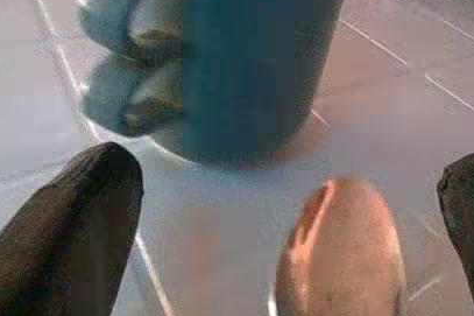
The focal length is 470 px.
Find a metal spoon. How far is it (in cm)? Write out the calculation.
Position in the image: (341, 279)
Edge pixels: (273, 291), (402, 313)
Apparent size = sqrt((402 - 273)^2 + (313 - 291)^2) = 131 px
Actual size ≈ 3.6 cm
Distance = focal length * actual size / apparent size = 470 * 3.6 / 131 = 12.9 cm
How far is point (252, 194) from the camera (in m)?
0.17
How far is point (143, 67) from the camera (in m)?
0.14
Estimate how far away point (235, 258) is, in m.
0.15
